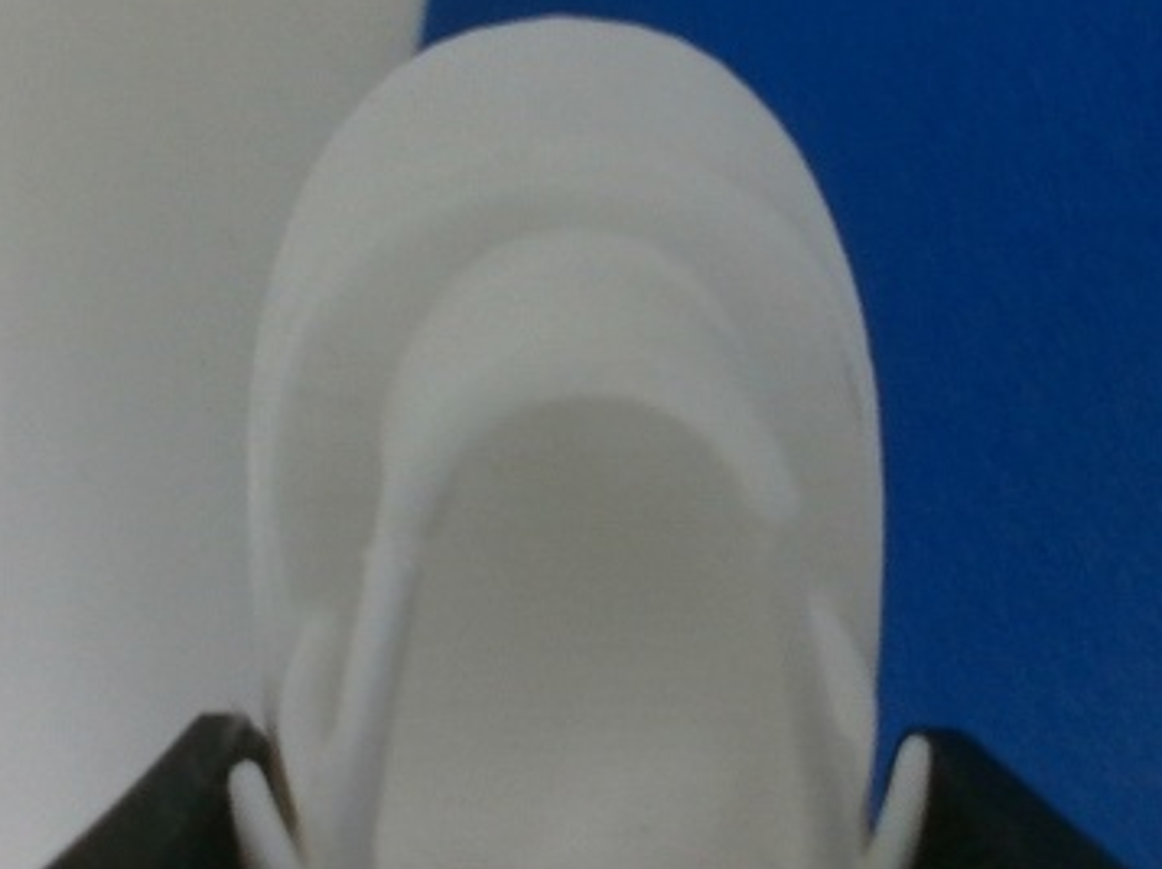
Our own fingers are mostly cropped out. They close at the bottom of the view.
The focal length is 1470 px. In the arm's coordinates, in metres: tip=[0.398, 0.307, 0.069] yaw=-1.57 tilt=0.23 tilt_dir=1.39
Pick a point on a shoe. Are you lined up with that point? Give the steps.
Shoe: pixel (571, 606)
Where the gripper would land: (584, 795)
Gap right in the image ≈ -0.002 m
Gap up in the image ≈ 0.014 m
Image right, in the arm's axes = (cos(yaw), sin(yaw)) = (cos(-1.57), sin(-1.57)) = (0.001, -1.000)
Image up, in the arm's axes = (-sin(yaw), cos(yaw)) = (1.000, 0.001)
Move = gap right * image right + gap up * image up = -0.002 * (0.001, -1.000) + 0.014 * (1.000, 0.001) = (0.014, 0.002) m
New position = tip + move = (0.398, 0.307) + (0.014, 0.002) = (0.412, 0.309) m
Length of the move = sqrt(0.014^2 + 0.002^2) = 0.014 m
Lined up (within 0.02 m)? 0.014 < 0.02, so yes
